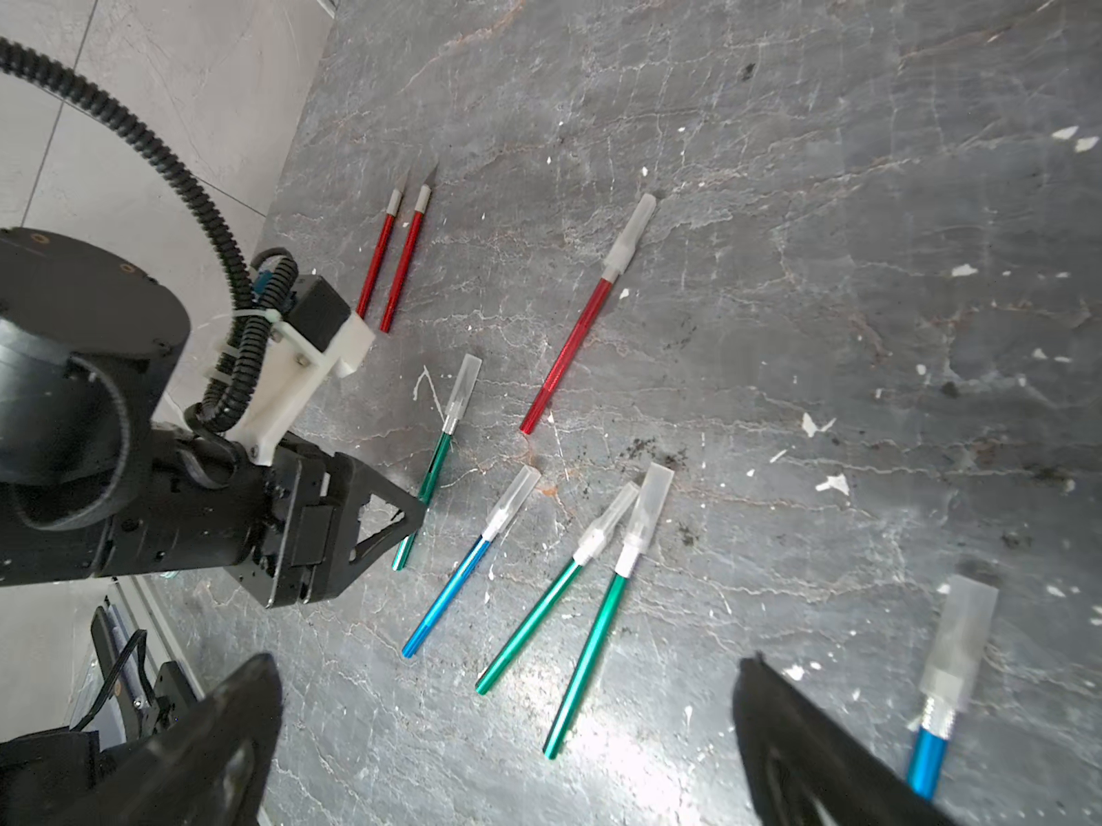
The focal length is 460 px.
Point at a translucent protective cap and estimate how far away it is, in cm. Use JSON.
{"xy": [465, 376], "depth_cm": 31.5}
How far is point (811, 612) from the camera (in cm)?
18.6
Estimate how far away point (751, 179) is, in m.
0.23
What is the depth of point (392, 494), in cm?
25.8
